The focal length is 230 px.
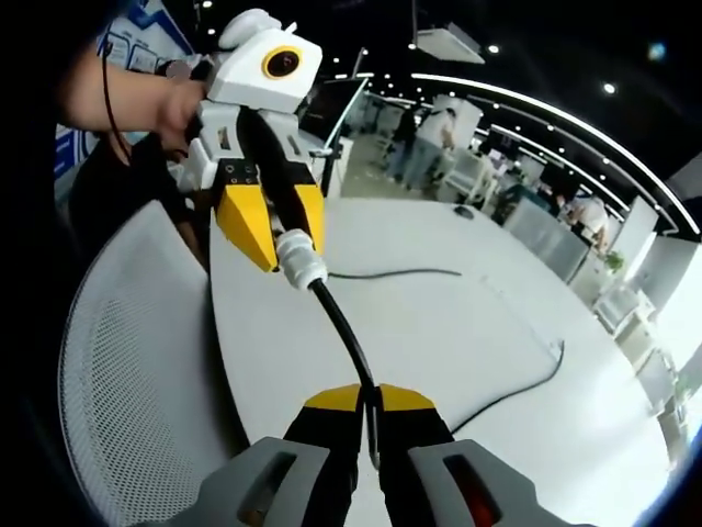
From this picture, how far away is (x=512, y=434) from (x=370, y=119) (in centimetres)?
561.6

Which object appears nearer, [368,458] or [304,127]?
[368,458]

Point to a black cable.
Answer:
[342,331]

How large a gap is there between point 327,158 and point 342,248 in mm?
430

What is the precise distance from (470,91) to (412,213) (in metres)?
5.072

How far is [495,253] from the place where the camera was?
28.32 inches

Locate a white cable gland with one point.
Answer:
[297,260]

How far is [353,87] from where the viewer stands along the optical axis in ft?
1.621

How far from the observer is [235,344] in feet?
0.861

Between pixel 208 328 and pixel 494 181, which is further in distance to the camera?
pixel 494 181

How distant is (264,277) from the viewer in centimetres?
37.0

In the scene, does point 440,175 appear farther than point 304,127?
Yes

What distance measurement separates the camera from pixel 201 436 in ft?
0.502

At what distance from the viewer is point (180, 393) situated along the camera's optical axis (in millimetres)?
167

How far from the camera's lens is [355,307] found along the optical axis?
0.372 m

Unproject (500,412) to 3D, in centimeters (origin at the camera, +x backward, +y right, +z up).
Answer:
(-26.4, 21.6, -21.6)

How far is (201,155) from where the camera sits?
0.321 ft

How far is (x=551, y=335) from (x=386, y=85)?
583.9 centimetres

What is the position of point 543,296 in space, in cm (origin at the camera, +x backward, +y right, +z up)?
(-59.0, 60.0, -7.9)
